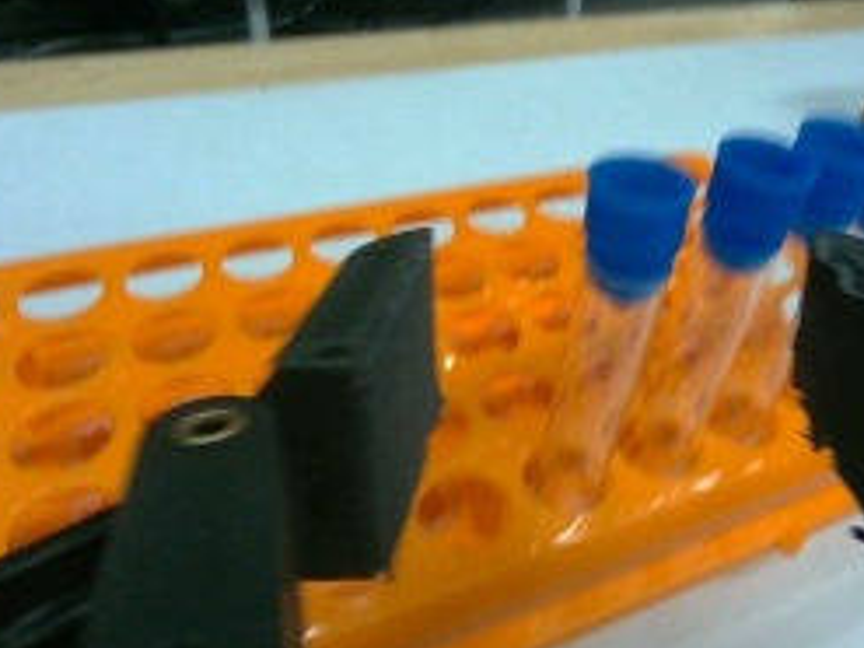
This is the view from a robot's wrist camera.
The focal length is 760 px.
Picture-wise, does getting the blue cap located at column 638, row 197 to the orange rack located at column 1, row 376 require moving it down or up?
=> down
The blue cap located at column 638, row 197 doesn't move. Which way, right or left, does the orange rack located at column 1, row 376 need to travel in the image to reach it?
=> right
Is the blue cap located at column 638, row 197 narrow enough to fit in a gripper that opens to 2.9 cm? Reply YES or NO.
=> YES
